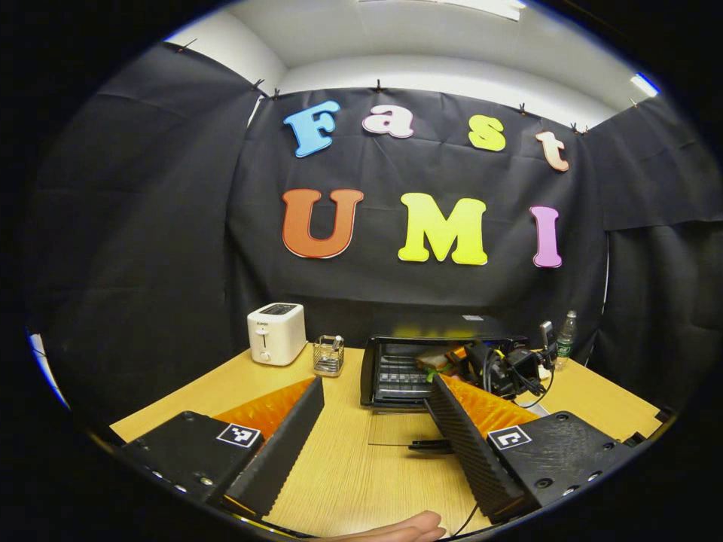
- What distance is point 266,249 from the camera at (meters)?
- Around 0.839m
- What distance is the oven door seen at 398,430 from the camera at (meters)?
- Around 0.329m
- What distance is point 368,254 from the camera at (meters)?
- Around 0.809m
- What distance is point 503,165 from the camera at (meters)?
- Around 0.770m
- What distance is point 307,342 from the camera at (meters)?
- Around 0.749m
